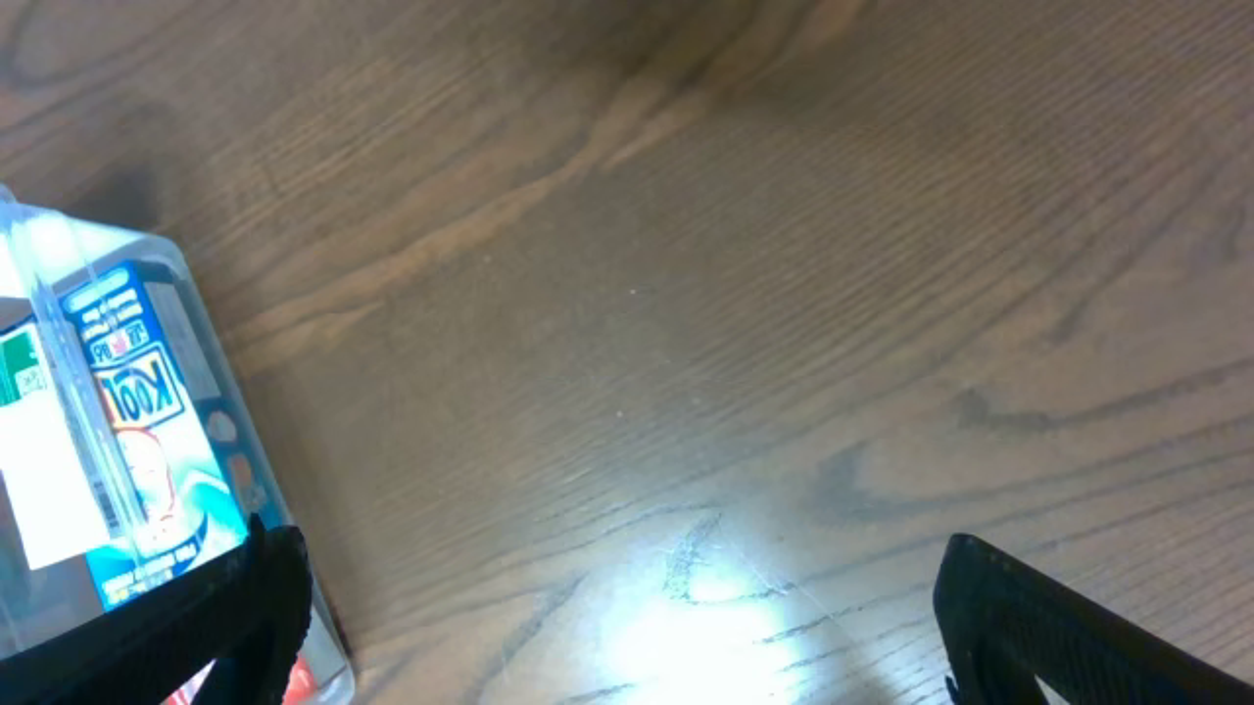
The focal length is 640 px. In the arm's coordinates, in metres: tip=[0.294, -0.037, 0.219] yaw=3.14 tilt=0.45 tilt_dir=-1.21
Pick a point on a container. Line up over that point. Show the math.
Container: pixel (138, 478)
Spot straight below the gripper: (701, 416)
Gap right in the image: about -0.300 m
Gap up in the image: about -0.036 m
Image right, in the arm's axes = (cos(yaw), sin(yaw)) = (cos(3.14), sin(3.14)) = (-1.000, 0.002)
Image up, in the arm's axes = (-sin(yaw), cos(yaw)) = (-0.002, -1.000)
Move = gap right * image right + gap up * image up = -0.300 * (-1.000, 0.002) + (-0.036) * (-0.002, -1.000) = (0.300, 0.035) m
Goal = tip + move = (0.294, -0.037) + (0.300, 0.035) = (0.594, -0.002) m
Length of the move = sqrt(0.300^2 + 0.035^2) = 0.302 m
Already lined up (within 0.02 m)? 0.302 >= 0.02, so no
